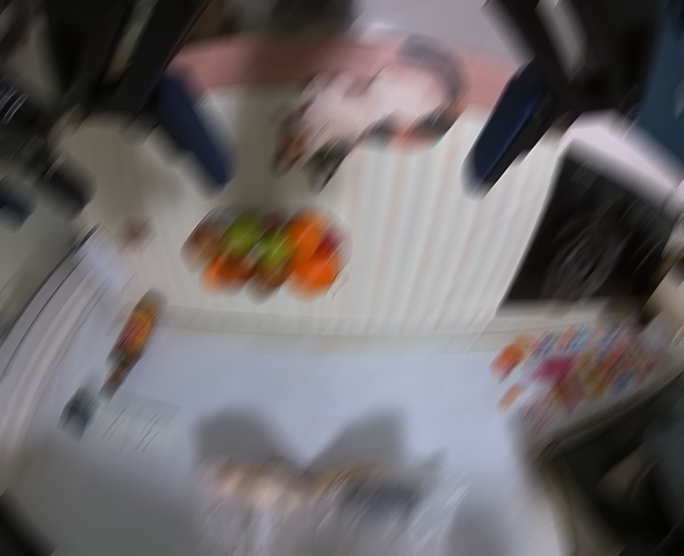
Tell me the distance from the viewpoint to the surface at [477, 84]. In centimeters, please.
32.0
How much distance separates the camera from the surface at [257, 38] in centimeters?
28.1
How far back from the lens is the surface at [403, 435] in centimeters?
44.9
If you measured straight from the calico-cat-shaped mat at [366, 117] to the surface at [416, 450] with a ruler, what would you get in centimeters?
54.0
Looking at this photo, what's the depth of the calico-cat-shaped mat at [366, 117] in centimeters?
36.4
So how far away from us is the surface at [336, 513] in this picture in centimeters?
29.0
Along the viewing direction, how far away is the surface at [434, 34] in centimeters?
77.6
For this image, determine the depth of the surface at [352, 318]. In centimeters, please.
61.8
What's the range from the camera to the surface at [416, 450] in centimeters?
42.4
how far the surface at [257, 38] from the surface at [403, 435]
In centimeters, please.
66.9
